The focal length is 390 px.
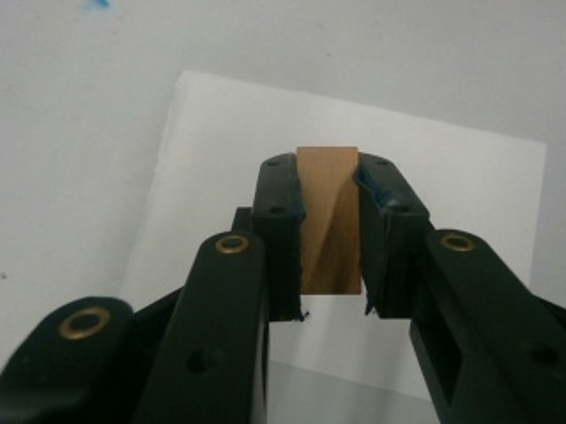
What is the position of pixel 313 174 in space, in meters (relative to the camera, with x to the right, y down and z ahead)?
(0.009, -0.010, 0.104)

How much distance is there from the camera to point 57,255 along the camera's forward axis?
0.154m

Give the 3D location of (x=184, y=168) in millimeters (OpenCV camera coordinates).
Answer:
(-39, -18, 158)

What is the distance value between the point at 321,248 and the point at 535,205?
0.318ft

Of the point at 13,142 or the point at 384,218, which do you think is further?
the point at 13,142

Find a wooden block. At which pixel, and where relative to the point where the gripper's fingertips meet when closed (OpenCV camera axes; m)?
(331, 216), offset (0.002, 0.006, -0.004)

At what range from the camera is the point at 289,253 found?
8.4 centimetres

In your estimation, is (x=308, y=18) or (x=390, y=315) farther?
(x=308, y=18)

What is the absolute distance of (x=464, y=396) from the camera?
0.060 m

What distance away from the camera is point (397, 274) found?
0.277 feet

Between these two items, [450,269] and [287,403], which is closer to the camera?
[450,269]

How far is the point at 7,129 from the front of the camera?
0.554 ft

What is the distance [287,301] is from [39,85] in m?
0.157

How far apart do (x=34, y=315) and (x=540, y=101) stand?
218 millimetres

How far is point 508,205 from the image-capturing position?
144mm

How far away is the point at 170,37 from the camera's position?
0.173 m

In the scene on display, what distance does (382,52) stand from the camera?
16.3 centimetres

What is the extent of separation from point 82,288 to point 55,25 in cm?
12.1
